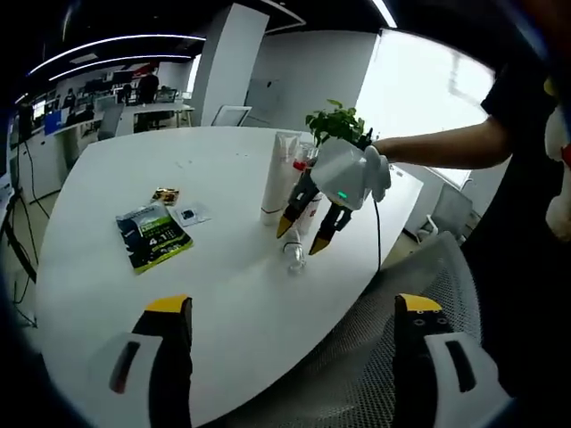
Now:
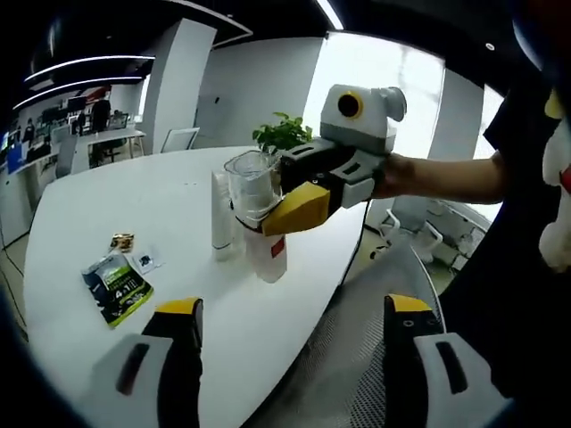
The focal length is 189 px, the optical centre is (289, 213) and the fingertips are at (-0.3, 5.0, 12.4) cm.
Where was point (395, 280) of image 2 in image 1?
[427, 275]
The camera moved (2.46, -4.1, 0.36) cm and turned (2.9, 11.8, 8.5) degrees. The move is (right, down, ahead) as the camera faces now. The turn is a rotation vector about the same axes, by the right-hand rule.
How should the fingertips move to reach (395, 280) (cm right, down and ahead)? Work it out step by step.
Same point in image 1: (427, 275)
Lens distortion: too large to triangulate
Estimated depth ≈ 25.5 cm
Right of the camera ≈ 17.1 cm
Down from the camera ≈ 10.8 cm
From the fingertips = (right, down, depth) - fingertips = (17.1, 10.8, 25.5) - (-0.3, 5.0, 12.4) = (17.4, 5.8, 13.1) cm
Would closing now pinch that exact spot? no
